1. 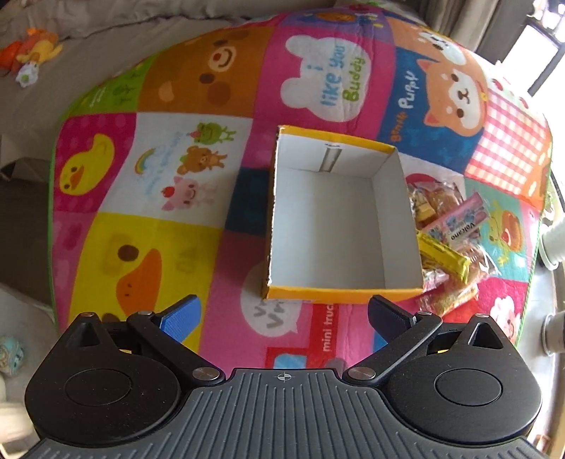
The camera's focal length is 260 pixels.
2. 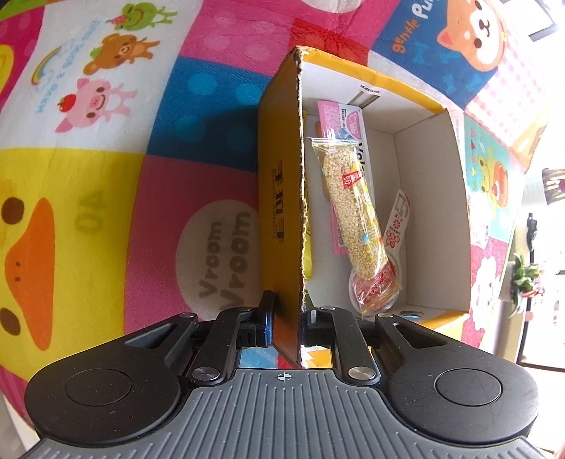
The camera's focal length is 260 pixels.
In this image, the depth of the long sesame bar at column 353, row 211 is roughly 173 millimetres.
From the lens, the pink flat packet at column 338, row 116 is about 176 millimetres away.
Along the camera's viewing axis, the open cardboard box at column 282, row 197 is 134 millimetres out.
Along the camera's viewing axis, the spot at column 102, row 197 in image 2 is 152 millimetres out.
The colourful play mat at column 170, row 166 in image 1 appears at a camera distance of 353 millimetres.
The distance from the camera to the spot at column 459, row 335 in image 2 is 292 millimetres.
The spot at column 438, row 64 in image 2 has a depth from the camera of 262 millimetres.
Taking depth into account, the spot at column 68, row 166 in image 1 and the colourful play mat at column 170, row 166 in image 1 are 231 millimetres apart.
